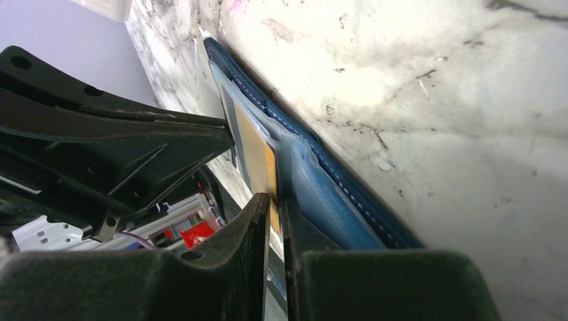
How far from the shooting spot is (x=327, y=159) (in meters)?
0.097

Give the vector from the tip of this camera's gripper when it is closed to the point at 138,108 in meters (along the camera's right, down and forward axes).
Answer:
(-0.078, -0.049, 0.014)

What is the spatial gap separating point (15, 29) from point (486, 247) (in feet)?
2.321

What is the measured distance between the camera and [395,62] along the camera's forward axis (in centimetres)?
6.1

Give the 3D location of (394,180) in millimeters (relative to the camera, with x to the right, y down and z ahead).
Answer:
(29, 5, 77)

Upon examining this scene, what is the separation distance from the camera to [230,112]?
152 millimetres

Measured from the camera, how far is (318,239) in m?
0.085

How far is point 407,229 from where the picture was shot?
0.081 meters

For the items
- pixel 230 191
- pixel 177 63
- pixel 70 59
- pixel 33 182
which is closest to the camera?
pixel 33 182

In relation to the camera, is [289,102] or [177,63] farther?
[177,63]

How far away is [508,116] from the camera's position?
0.046m

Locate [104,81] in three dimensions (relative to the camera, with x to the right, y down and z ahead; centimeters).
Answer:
(-37.1, -16.6, 58.9)

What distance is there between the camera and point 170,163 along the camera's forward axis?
0.577 feet

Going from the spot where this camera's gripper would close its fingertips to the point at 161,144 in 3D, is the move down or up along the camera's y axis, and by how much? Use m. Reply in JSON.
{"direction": "up", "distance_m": 0.029}

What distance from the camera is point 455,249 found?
68 millimetres

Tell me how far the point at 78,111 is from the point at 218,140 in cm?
7.5

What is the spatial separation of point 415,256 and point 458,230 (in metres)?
0.040

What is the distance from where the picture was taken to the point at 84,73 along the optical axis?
0.567 meters

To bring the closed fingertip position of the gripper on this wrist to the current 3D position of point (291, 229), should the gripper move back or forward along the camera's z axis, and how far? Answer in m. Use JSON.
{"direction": "back", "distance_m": 0.055}

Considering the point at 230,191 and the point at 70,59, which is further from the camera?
the point at 70,59

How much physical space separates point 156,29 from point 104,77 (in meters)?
0.395

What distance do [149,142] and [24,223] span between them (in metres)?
0.120

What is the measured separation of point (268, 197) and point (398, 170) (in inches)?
3.05

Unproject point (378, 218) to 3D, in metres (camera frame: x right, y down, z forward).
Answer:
(0.027, 0.016, 0.085)

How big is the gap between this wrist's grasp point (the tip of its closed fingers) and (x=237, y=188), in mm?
126

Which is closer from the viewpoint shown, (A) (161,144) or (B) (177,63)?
(A) (161,144)

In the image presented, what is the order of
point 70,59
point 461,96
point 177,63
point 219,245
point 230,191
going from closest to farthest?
point 461,96
point 219,245
point 177,63
point 230,191
point 70,59
